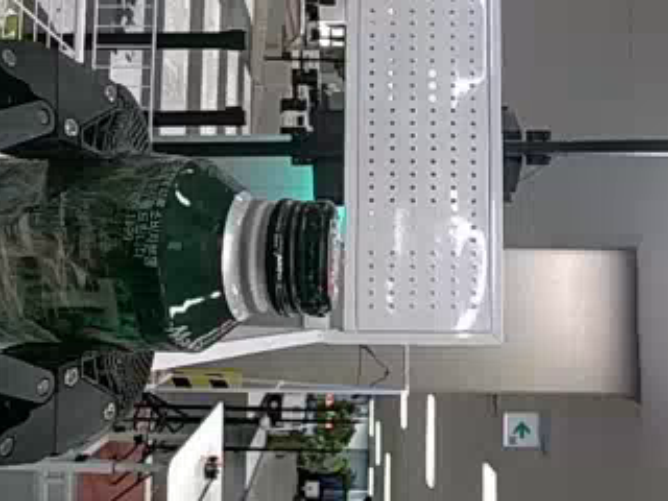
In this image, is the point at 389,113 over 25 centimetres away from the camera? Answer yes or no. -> Yes
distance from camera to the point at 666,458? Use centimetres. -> About 197.2 centimetres from the camera.
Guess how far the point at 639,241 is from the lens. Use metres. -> Maybe 2.202 metres.
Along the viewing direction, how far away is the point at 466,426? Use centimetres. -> About 316.3 centimetres from the camera.
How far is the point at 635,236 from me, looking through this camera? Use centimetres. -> Close to 222.3 centimetres.
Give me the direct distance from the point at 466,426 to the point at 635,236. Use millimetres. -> roughly 1679 millimetres
